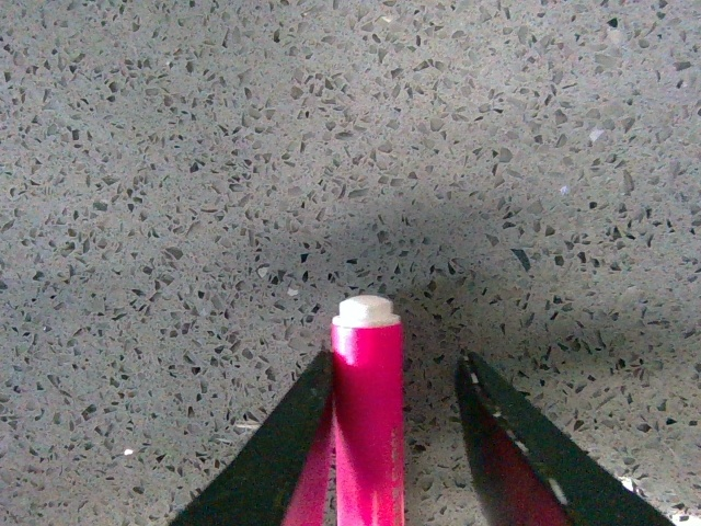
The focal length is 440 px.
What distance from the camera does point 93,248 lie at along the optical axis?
4.43 inches

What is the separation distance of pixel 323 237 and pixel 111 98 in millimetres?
67

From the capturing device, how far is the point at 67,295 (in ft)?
0.371

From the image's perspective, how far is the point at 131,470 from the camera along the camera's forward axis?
0.112m

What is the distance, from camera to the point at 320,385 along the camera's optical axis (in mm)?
87

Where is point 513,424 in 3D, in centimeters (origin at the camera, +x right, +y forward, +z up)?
(2.7, 7.3, -2.6)

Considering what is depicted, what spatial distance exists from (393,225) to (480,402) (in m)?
0.044

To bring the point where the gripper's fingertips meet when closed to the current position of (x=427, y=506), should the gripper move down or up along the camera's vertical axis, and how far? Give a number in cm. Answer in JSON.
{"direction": "down", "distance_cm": 3.5}

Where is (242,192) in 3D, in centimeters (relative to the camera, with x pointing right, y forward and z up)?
(-2.7, 10.8, 1.9)

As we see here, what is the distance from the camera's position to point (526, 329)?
0.334 feet

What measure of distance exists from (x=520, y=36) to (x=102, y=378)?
13.4 centimetres

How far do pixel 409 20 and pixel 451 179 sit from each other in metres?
0.040

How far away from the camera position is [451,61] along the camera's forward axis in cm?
10.3

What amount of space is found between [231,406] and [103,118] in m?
0.081

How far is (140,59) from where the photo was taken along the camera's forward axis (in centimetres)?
11.1

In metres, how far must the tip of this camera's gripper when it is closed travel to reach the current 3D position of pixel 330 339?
0.015

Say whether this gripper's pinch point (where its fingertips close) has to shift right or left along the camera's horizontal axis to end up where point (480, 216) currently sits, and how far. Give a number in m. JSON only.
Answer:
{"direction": "right", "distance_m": 0.023}

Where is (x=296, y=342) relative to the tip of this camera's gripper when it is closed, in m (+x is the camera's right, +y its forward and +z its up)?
(-0.021, 0.007, 0.004)

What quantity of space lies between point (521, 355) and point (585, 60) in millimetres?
70

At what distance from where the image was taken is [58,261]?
113 millimetres

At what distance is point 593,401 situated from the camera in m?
0.100

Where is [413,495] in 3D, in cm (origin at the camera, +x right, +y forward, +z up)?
(1.5, 10.4, -5.5)
